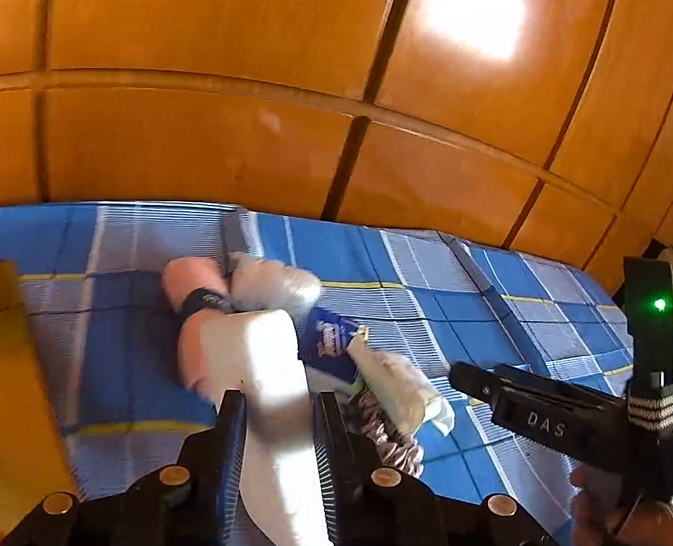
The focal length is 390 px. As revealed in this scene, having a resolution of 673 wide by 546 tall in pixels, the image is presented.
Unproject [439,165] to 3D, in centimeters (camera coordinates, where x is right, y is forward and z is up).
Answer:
(15.1, 52.7, 15.4)

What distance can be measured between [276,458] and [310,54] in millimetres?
395

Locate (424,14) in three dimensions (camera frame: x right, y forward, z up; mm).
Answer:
(116, 374, 304)

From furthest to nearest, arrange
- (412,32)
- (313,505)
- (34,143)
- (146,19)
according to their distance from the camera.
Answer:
1. (412,32)
2. (34,143)
3. (146,19)
4. (313,505)

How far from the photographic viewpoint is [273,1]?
320mm

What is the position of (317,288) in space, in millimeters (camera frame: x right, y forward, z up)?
(-15, 310, -13)

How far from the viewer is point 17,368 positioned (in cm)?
19.7

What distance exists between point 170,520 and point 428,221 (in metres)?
0.574

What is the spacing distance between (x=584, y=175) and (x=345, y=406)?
67.8 cm

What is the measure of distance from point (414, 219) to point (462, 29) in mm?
292

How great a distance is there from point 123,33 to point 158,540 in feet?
1.353

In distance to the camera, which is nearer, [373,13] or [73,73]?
[73,73]

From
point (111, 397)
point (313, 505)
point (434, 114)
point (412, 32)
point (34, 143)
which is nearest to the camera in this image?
point (313, 505)

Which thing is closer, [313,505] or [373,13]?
[313,505]

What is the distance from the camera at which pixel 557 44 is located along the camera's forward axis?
1.452ft

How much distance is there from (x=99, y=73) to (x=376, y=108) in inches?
12.55

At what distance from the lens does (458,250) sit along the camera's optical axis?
1.808 ft

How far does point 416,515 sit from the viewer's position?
0.209 ft

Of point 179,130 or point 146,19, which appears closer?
point 146,19

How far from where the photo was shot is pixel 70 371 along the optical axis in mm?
214

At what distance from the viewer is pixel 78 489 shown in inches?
6.23

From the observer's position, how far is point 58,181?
35.2 centimetres

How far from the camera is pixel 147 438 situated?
0.657 feet
